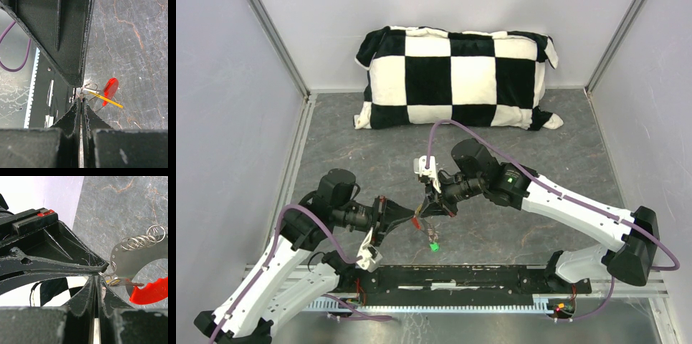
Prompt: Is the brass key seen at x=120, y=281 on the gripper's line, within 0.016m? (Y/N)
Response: N

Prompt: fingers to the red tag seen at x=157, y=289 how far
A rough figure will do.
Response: approximately 0.10m

